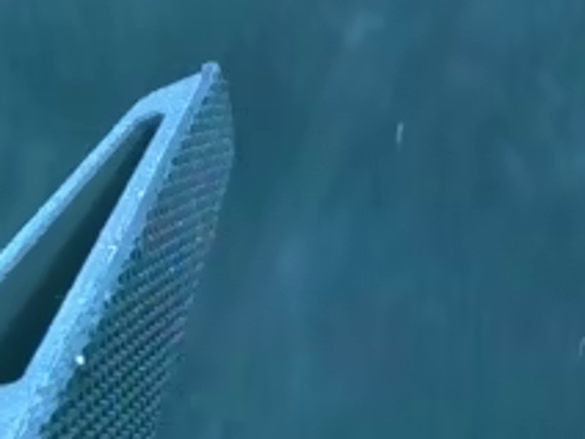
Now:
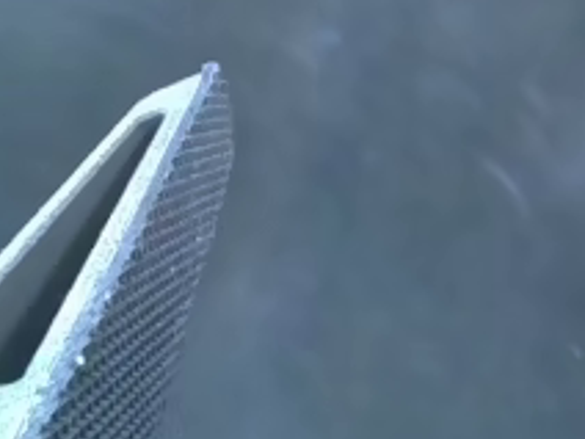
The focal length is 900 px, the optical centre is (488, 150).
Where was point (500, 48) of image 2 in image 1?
[524, 37]
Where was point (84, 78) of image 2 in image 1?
[163, 39]
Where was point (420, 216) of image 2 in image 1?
[439, 190]
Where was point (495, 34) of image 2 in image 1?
[521, 23]
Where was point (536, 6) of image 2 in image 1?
out of view
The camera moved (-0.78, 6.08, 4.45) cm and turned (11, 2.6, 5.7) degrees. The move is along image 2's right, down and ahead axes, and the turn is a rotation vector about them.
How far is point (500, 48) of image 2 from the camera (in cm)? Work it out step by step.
Match in image 1: (524, 37)
Lens distortion: small
Corrected for the turn = (524, 37) rotated by (-11, -2.6, -5.7) degrees = (480, 209)
Parallax in y = 209 - 48 = 161 px
Pixels from centre = 209 - 150 = 59 px
Depth = (focal length * move down - pixels from centre * move ahead) / parallax = (900 * 6.08 - 59 * 4.45) / 161 = (5472 - 262.55) / 161 = 5209.45 / 161 = 32.4 cm
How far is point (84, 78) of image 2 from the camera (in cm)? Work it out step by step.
Match in image 1: (163, 39)
Lens distortion: small
Corrected for the turn = (163, 39) rotated by (-11, -2.6, -5.7) degrees = (116, 247)
Parallax in y = 247 - 78 = 169 px
Pixels from centre = 247 - 150 = 97 px
Depth = (focal length * move down - pixels from centre * move ahead) / parallax = (900 * 6.08 - 97 * 4.45) / 169 = (5472 - 431.65) / 169 = 5040.35 / 169 = 29.8 cm
